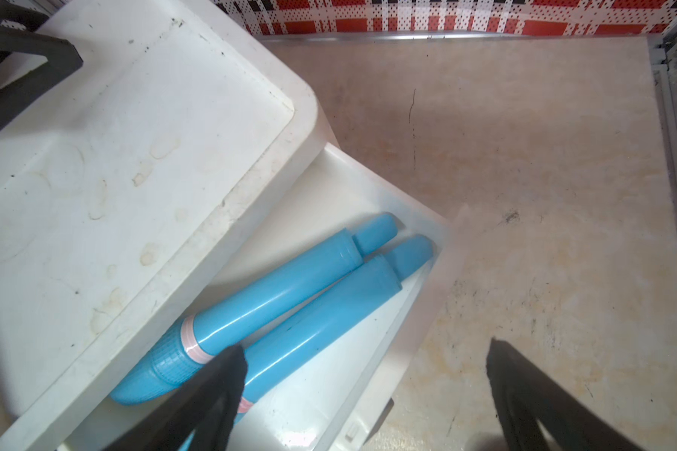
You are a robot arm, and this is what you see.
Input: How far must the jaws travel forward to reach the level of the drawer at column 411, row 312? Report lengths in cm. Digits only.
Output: 5.1
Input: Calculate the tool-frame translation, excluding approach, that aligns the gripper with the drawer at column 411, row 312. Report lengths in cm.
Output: 2.7 right, 2.5 down
